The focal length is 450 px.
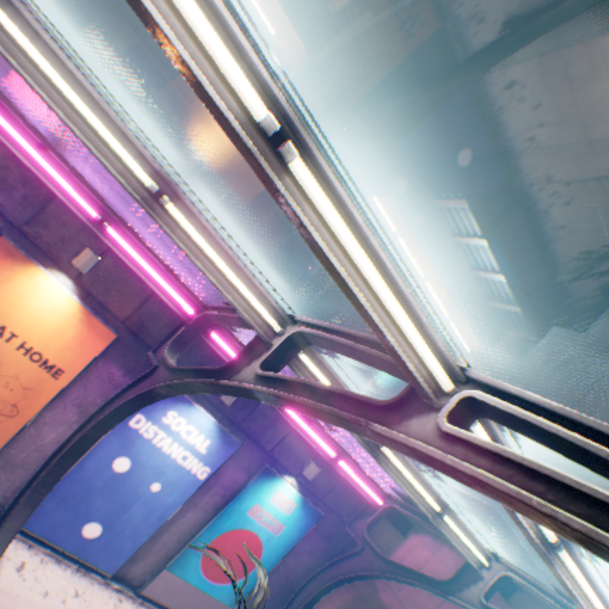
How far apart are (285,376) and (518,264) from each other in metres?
11.3

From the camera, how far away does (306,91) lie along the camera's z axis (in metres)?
14.3

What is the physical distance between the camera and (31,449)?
856 cm

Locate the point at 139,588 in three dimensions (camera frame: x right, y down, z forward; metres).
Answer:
(-4.04, 6.97, 10.02)

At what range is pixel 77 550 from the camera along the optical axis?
9166 mm

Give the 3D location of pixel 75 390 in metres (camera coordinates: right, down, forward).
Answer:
(-4.69, 1.79, 8.74)

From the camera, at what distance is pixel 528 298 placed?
14.9 m

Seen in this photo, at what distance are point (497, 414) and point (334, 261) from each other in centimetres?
163

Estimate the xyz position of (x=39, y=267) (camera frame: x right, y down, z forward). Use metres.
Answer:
(-4.82, -0.63, 8.02)

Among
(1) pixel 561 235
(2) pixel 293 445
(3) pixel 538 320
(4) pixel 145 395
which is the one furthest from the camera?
(3) pixel 538 320

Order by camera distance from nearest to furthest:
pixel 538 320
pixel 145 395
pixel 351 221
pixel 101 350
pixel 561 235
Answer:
pixel 351 221, pixel 145 395, pixel 101 350, pixel 561 235, pixel 538 320

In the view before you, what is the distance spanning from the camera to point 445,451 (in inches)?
125

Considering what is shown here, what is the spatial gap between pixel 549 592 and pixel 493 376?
1210 cm

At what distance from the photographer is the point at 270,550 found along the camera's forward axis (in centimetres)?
1140

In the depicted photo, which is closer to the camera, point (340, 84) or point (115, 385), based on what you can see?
point (115, 385)

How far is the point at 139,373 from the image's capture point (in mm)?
9242

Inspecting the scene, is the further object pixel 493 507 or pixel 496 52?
pixel 493 507

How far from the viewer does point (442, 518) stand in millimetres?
8225

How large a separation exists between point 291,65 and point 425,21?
7103 millimetres

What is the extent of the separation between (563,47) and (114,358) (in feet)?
30.2

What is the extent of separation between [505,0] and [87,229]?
817 cm

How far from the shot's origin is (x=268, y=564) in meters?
11.5

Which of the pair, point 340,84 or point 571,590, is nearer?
point 571,590
